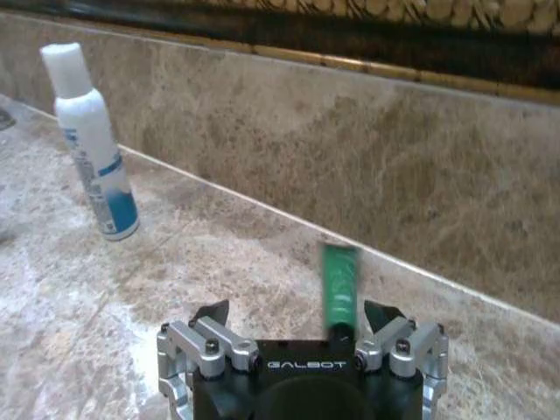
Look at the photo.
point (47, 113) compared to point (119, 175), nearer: Point (119, 175).
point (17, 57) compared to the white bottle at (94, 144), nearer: The white bottle at (94, 144).
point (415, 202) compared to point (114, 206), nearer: Point (415, 202).
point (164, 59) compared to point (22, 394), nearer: Point (22, 394).
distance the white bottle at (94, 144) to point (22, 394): 151 millimetres.
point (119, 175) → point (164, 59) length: 118 millimetres.
